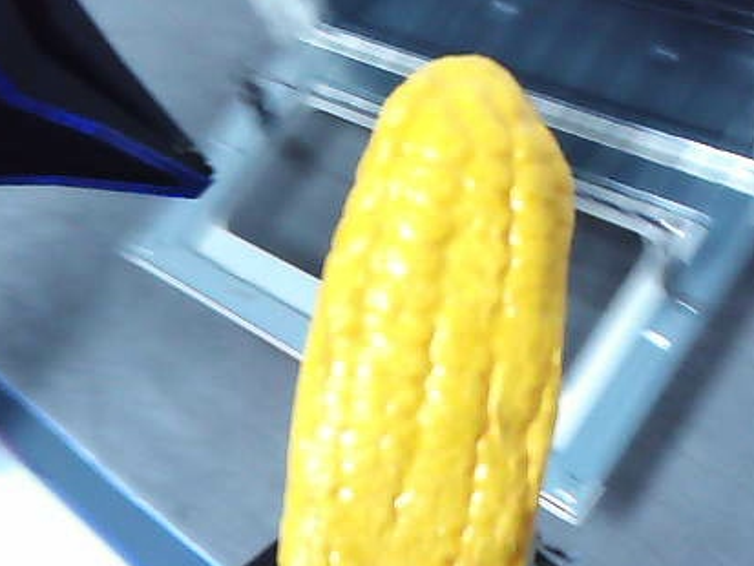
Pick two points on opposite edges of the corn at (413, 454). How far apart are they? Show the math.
Physical size ≈ 3.3 cm
Edges: (289, 439), (542, 470)
Size in pixels = √((542 - 289)² + (470 - 439)²) = 255 px
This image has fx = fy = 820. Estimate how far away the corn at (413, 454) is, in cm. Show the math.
Distance from the camera = focal length × physical size / size in pixels = 820 × 3.3 / 255 = 10.6 cm
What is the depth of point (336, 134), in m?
0.509
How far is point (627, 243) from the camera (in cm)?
41.7
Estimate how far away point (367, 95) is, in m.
0.483
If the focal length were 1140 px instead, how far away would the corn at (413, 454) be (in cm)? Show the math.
Distance from the camera = focal length × physical size / size in pixels = 1140 × 3.3 / 255 = 14.8 cm
